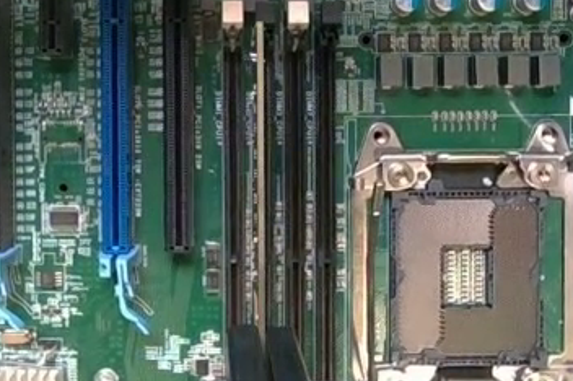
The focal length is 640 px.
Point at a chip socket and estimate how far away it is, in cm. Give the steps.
Pixel: (464, 246)
Endpoints: (467, 192), (467, 363)
Size in the image = 363 - 192 = 171 px
Real size ~ 5.7 cm
Distance = focal length * real size / size in the image = 640 * 5.7 / 171 = 21.3 cm
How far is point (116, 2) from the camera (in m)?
0.209
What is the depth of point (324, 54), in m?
0.212
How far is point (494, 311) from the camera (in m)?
0.213
